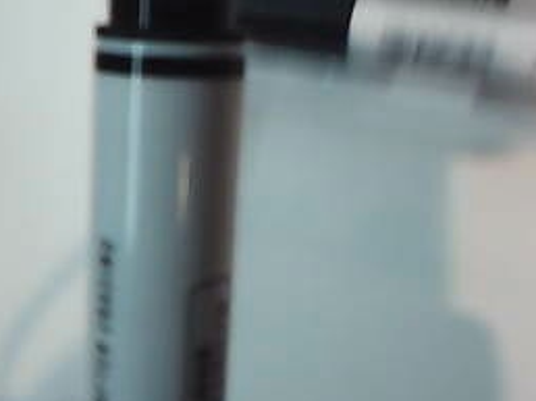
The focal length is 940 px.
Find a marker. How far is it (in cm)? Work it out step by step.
Location: (167, 44)
Edges: (93, 287), (226, 290)
Size in the image = sqrt((226 - 93)**2 + (290 - 287)**2) = 133 px
Physical size ~ 1.3 cm
Distance from the camera = focal length * physical size / size in the image = 940 * 1.3 / 133 = 9.2 cm
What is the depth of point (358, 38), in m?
0.207
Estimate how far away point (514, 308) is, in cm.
20.9
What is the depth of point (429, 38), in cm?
20.2
